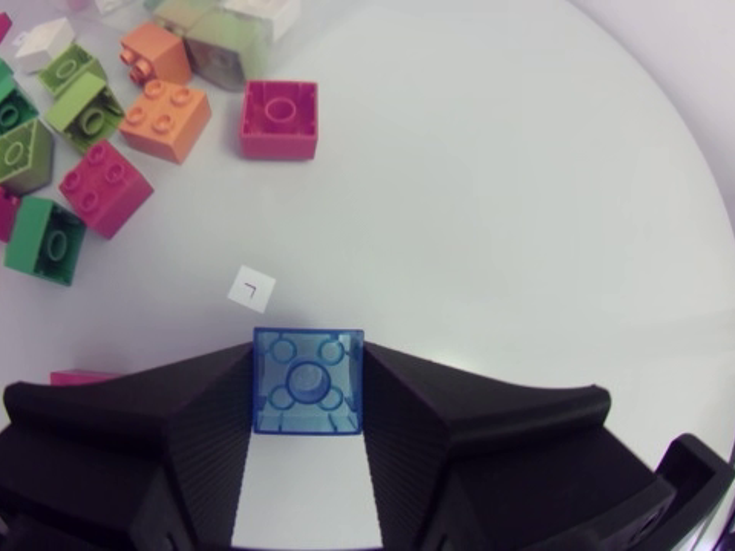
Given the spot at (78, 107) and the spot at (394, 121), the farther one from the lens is the spot at (394, 121).
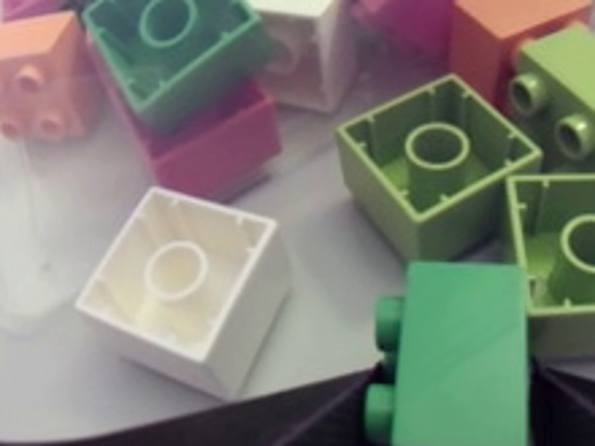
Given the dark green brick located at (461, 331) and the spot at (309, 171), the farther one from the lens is the spot at (309, 171).
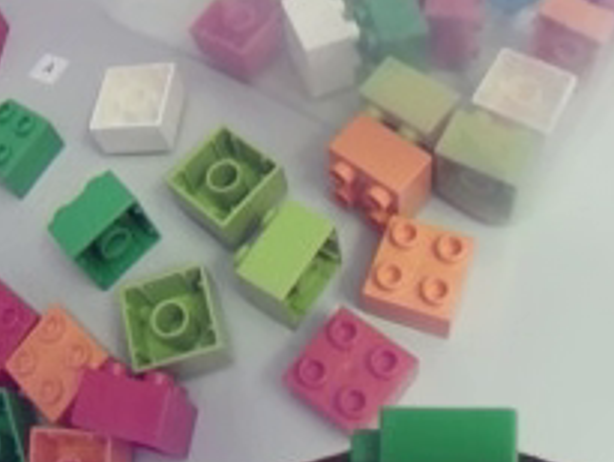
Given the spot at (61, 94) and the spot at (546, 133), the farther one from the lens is the spot at (61, 94).
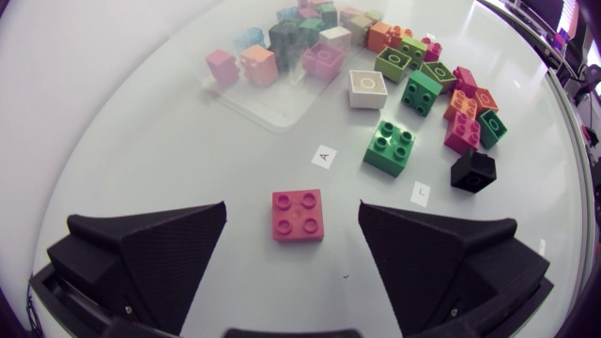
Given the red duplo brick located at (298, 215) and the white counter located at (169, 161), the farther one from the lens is the white counter.
